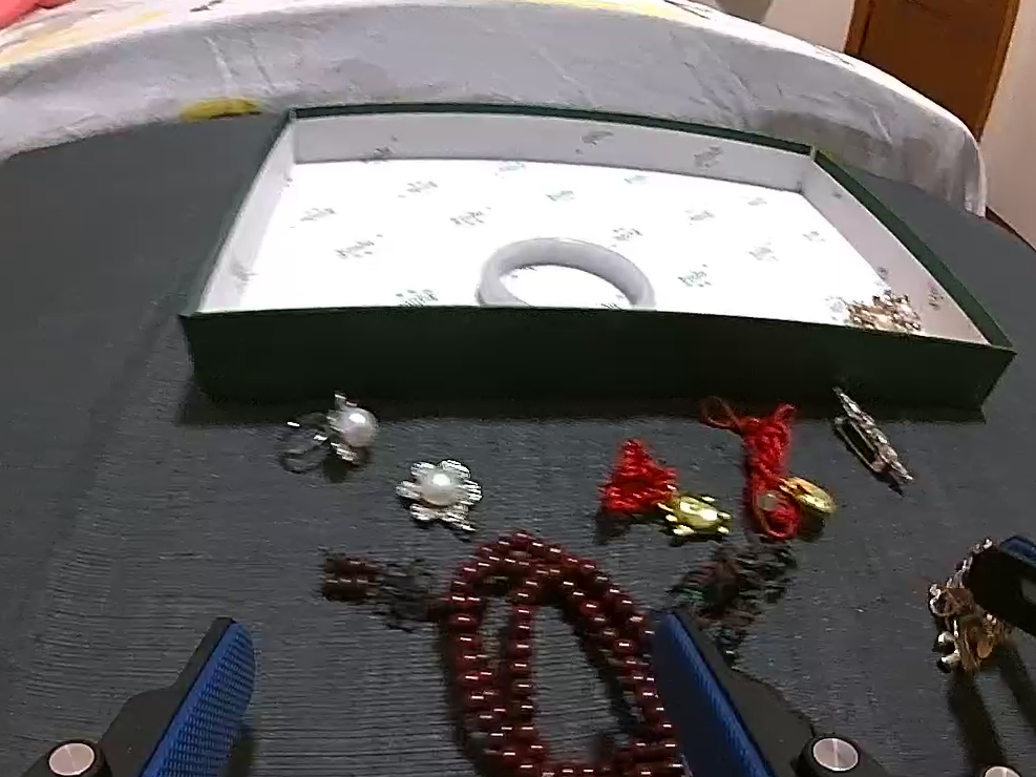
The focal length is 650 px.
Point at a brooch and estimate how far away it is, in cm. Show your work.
Position in the image: (443, 494)
Edge pixels: (400, 484), (478, 500)
Span in pixels = √((478 - 400)² + (500 - 484)²) = 80 px
Actual span ≈ 2.2 cm
Depth = focal length · actual span / span in pixels = 650 · 2.2 / 80 = 17.9 cm
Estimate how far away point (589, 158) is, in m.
0.35
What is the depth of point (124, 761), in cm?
7.2
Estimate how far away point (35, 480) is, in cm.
17.9
